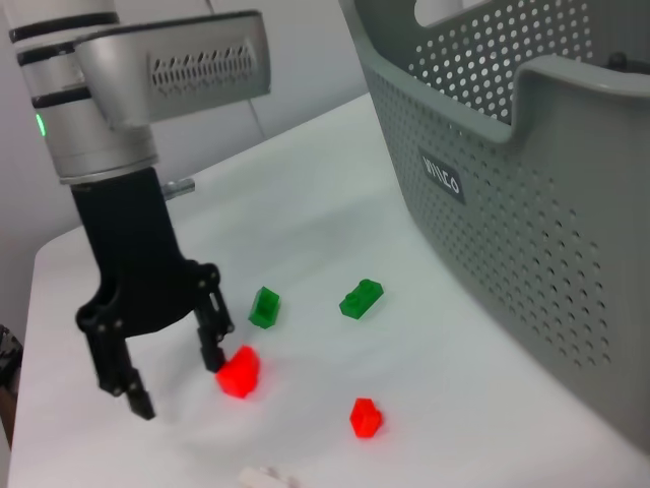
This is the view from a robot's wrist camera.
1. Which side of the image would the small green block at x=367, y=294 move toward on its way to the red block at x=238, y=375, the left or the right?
left
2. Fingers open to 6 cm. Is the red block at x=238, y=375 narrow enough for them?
yes
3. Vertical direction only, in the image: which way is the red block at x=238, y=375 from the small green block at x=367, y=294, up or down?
down
